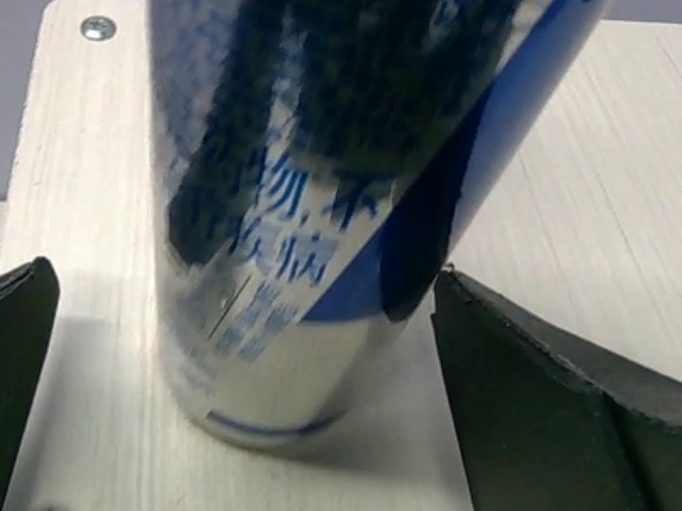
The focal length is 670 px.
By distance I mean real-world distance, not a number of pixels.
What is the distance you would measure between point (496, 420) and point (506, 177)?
0.118 meters

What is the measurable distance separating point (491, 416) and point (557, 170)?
0.127 metres

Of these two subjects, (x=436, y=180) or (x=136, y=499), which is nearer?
(x=436, y=180)

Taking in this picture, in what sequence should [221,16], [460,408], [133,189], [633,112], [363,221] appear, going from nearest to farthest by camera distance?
[221,16]
[363,221]
[460,408]
[133,189]
[633,112]

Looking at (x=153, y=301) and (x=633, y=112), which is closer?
(x=153, y=301)

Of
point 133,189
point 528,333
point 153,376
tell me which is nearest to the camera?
point 528,333

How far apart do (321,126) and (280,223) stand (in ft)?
0.060

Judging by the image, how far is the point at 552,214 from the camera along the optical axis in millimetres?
213

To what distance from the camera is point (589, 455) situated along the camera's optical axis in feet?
0.274

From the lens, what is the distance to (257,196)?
0.272 feet

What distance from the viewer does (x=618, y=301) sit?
20.0cm

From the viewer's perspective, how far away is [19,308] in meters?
0.124

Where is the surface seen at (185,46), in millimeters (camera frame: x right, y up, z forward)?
(-17, 23, 71)

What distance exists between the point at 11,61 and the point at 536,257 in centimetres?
39.2

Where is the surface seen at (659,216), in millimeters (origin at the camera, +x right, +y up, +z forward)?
(100, 13, 221)

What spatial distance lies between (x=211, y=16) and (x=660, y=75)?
242 mm

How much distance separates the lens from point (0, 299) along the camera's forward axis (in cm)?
11.6

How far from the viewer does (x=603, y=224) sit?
21.4cm

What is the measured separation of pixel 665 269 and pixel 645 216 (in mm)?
19

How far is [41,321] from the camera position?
5.40 inches

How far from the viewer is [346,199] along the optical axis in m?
0.081

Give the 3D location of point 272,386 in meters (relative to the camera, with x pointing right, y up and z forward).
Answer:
(-0.013, -0.024, 0.125)
